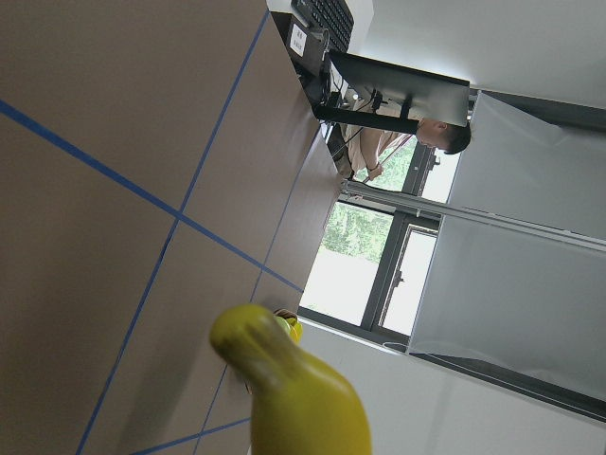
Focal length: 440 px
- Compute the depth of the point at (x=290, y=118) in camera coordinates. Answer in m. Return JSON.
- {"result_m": 0.975}
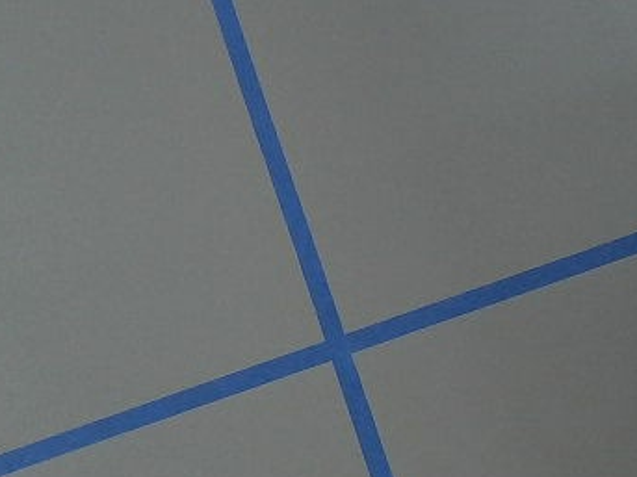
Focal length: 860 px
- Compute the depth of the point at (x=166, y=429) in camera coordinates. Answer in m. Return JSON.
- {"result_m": 0.419}
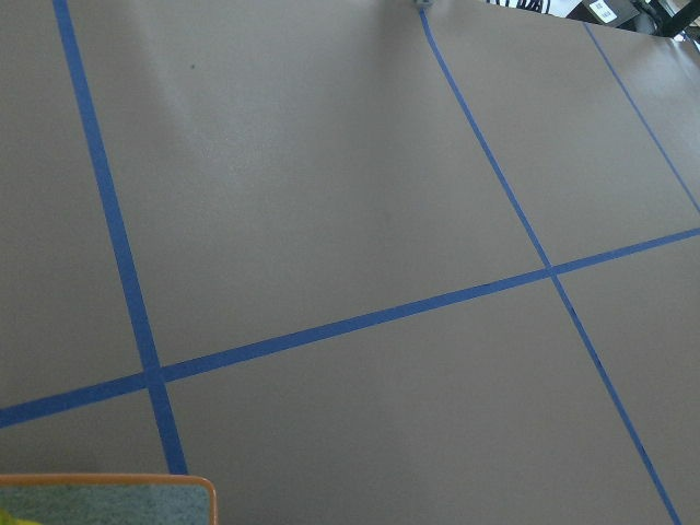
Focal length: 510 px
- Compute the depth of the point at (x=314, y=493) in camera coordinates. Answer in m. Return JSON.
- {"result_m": 0.325}
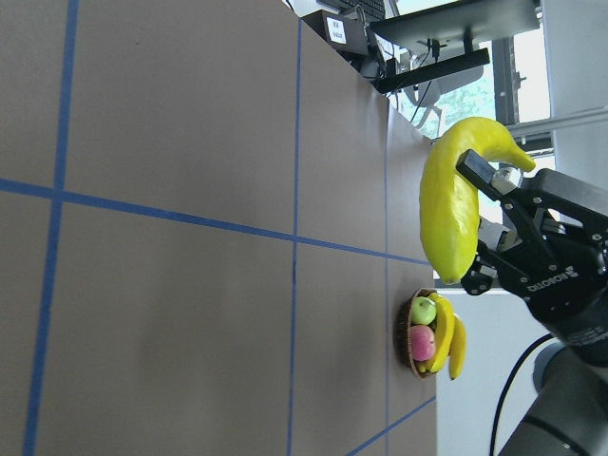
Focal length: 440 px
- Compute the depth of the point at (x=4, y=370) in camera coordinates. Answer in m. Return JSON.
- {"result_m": 0.356}
